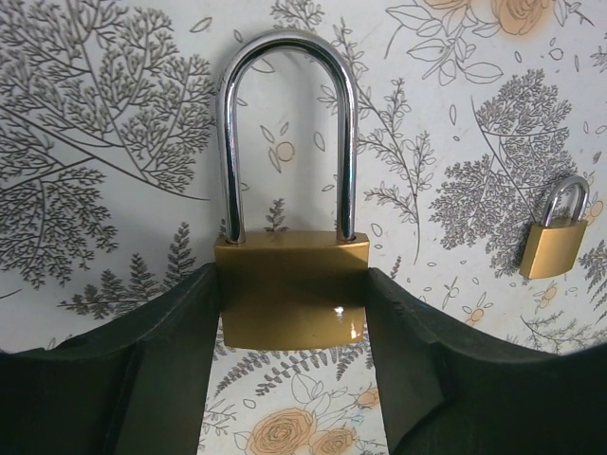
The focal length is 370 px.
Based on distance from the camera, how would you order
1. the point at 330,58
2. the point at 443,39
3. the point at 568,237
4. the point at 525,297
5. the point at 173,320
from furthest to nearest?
the point at 525,297
the point at 568,237
the point at 443,39
the point at 330,58
the point at 173,320

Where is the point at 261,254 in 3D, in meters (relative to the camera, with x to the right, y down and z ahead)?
(-0.012, 0.008, 0.133)

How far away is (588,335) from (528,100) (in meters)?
0.216

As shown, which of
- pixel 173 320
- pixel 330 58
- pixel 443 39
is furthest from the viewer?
pixel 443 39

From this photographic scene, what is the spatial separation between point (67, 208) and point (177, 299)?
5.2 cm

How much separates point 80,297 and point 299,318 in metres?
0.082

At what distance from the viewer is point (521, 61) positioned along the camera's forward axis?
0.159 m

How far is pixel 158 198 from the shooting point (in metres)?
0.131

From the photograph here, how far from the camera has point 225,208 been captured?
0.134 m

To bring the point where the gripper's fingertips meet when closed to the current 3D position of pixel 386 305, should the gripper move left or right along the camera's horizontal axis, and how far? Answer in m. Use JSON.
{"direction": "right", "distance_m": 0.029}

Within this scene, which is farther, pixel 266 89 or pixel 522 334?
pixel 522 334

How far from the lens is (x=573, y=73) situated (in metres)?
0.172

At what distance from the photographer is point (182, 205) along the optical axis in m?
0.135

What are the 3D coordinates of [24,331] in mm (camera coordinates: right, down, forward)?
(-99, 37, 134)

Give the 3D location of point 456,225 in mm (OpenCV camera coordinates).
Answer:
(81, -3, 186)

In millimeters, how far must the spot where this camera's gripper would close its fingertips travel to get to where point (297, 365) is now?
64

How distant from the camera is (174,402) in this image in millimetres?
93

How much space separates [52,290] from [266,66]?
0.109 metres

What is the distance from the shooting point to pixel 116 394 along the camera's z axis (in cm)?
6.4

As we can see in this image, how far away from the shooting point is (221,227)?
14.4cm

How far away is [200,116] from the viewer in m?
0.125

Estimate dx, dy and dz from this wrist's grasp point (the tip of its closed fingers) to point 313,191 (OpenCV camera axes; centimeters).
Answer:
(0.8, -3.4, 0.2)

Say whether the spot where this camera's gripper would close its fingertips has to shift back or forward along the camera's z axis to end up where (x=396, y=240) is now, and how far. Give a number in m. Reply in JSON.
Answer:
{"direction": "forward", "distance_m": 0.028}

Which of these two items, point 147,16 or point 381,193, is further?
point 381,193

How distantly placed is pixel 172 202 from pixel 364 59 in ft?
0.287

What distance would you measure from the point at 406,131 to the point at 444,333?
0.318 ft

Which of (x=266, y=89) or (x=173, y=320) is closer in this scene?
(x=173, y=320)
